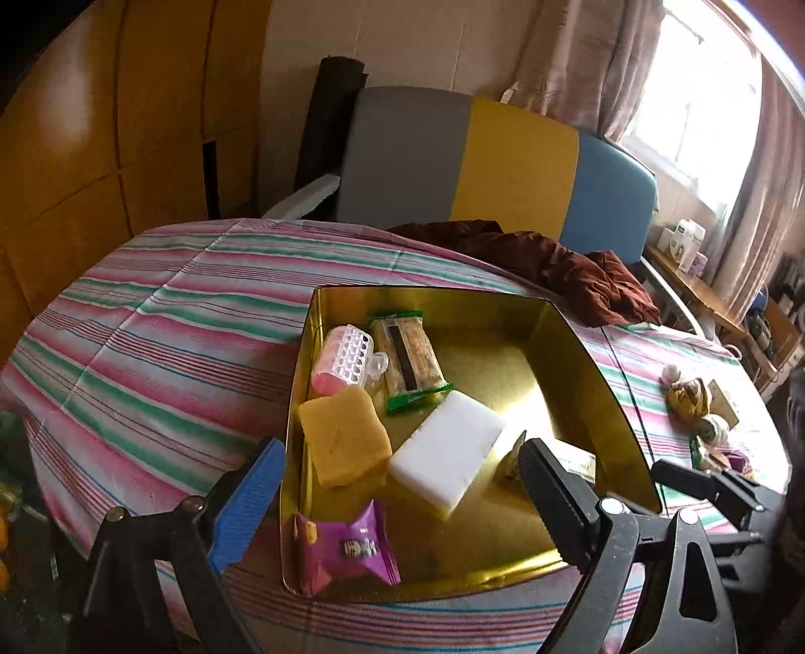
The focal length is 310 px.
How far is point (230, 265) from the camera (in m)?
0.412
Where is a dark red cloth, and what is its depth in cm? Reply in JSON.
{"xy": [554, 264], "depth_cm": 45.1}
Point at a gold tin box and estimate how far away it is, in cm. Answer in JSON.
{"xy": [578, 390], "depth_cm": 28.9}
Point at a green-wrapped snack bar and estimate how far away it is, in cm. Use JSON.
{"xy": [408, 360], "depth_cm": 28.5}
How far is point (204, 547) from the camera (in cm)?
5.1
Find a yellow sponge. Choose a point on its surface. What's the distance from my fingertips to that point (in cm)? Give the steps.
Where the fingertips would meet: pixel (400, 432), depth ≈ 13.1 cm
Yellow sponge: pixel (345, 435), depth ≈ 20.3 cm
Forward = object depth − fingertip depth = 20.3 − 13.1 = 7.2 cm
Right of the fingertips ≈ -3.7 cm
Down from the fingertips ≈ 2.2 cm
Distance = √(forward² + right² + down²) = √(7.2² + (-3.7)² + 2.2²) = 8.4 cm
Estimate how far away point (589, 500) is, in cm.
6.8
